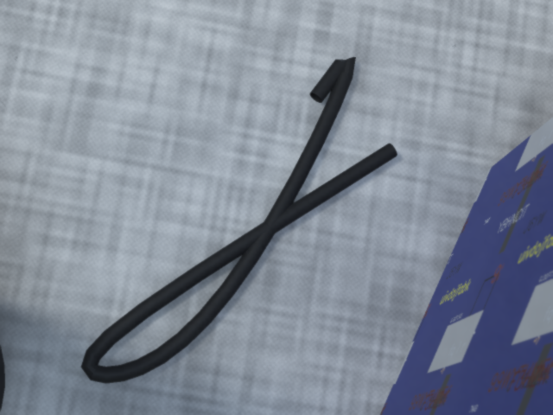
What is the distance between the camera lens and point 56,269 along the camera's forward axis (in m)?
0.419

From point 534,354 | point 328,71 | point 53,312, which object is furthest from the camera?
point 328,71

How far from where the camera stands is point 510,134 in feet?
1.510

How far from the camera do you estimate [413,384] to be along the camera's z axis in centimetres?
39.3

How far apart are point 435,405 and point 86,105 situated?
18.6 cm

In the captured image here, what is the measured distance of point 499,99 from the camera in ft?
1.521

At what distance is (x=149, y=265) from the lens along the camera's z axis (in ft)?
1.392

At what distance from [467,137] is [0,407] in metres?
0.216

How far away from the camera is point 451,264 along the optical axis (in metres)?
0.432

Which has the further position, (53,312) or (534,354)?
(53,312)

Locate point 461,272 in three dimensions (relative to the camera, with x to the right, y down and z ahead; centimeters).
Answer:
(6.9, 2.4, 40.7)

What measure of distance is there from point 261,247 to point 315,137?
2.02 inches

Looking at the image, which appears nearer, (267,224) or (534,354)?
(534,354)

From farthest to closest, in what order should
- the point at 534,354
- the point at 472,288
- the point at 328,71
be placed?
the point at 328,71 → the point at 472,288 → the point at 534,354

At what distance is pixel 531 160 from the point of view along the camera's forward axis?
387mm

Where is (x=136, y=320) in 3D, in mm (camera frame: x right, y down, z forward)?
(-53, 43, 413)

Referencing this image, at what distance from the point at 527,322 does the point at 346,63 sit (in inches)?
7.19

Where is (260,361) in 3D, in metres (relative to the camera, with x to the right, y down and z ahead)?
(-0.006, 0.060, 0.422)

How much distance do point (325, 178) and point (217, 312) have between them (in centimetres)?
7.2

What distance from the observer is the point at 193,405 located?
1.358 feet

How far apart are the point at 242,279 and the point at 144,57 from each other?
10.0 centimetres

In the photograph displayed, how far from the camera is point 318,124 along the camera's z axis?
1.454 ft
